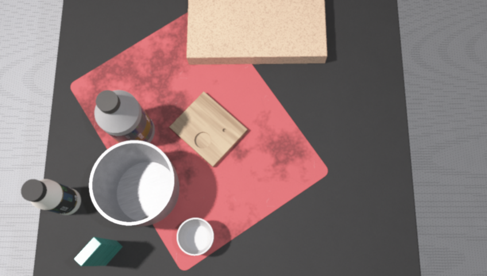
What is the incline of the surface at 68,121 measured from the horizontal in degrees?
0
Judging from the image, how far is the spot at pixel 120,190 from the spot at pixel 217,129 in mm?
184
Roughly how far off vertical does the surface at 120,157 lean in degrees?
4
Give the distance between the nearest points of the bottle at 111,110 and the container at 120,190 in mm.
11
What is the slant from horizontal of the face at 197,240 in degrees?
0
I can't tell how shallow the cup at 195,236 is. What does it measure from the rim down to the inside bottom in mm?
38
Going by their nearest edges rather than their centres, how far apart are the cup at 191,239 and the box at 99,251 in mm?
92
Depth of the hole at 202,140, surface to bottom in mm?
4
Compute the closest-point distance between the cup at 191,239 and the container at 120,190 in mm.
26
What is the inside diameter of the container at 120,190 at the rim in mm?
113
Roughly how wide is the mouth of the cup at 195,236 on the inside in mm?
51
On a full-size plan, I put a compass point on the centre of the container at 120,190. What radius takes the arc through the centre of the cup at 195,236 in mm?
111
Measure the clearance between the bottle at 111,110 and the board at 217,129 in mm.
26
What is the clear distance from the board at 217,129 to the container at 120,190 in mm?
46
